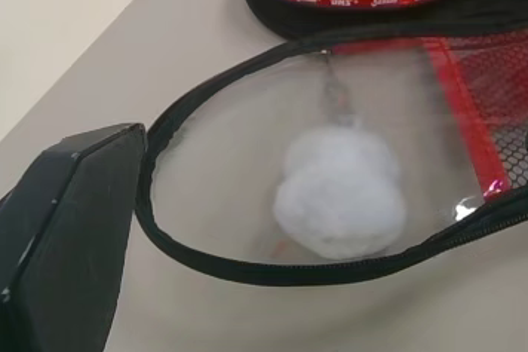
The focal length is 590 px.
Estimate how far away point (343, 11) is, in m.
0.359
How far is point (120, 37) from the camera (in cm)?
45.2
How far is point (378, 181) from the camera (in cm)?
24.6
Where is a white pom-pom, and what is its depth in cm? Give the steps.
Pixel: (341, 208)
Opposite edges: (288, 178), (395, 239)
Size in pixels = sqrt((395 - 288)**2 + (239 - 178)**2) = 123 px
Actual size ~ 5.1 cm
Distance from the camera = focal length * actual size / size in pixels = 590 * 5.1 / 123 = 24.5 cm
